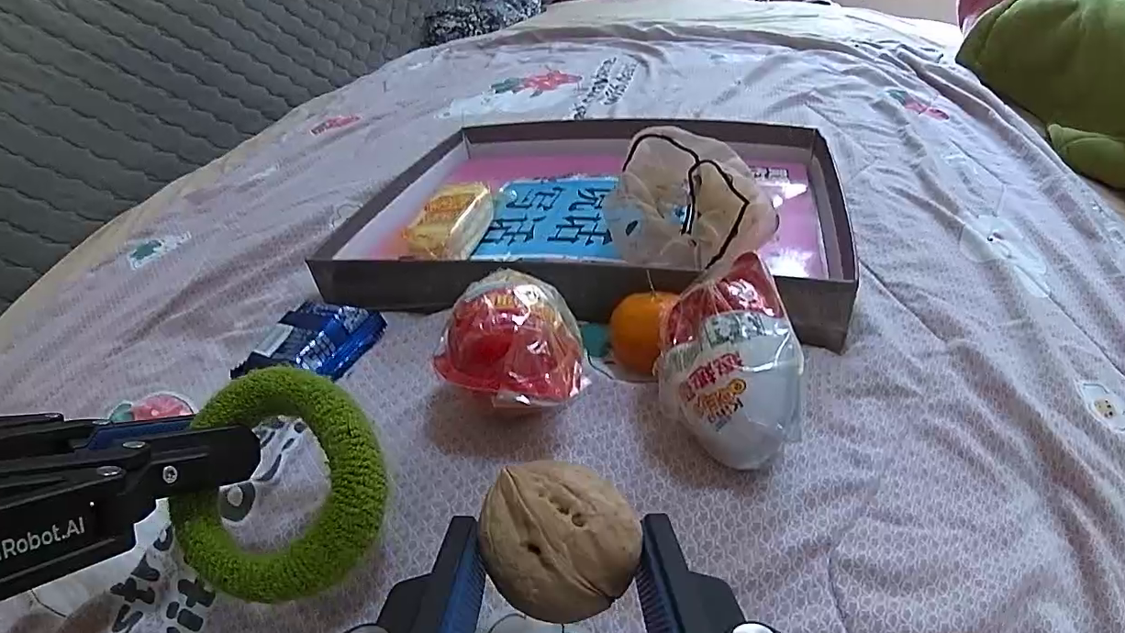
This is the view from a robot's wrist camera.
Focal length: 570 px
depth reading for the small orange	22.6 centimeters
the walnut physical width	3.2 centimeters
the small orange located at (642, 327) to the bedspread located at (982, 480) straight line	15.0 centimeters
